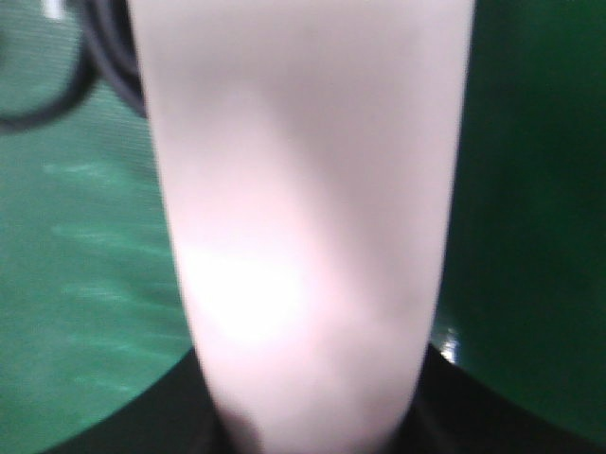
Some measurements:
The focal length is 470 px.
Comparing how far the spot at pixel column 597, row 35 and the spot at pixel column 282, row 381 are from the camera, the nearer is the spot at pixel column 282, row 381.
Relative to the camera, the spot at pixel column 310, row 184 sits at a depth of 2.6 inches.
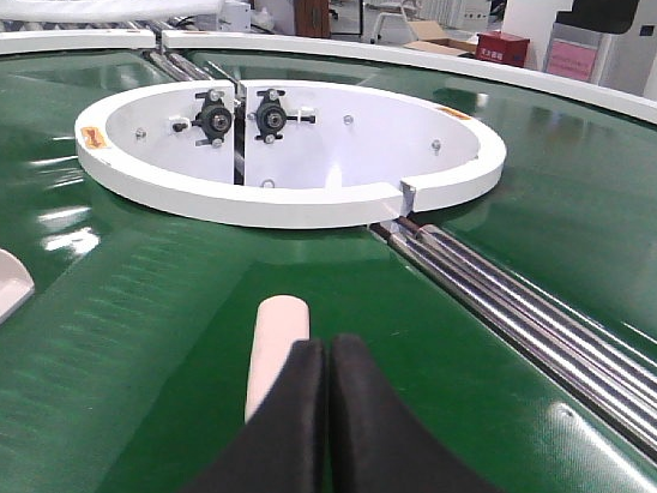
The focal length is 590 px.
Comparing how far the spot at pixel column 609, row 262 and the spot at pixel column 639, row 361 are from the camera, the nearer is the spot at pixel column 639, row 361.
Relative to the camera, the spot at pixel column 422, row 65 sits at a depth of 64.4 inches.
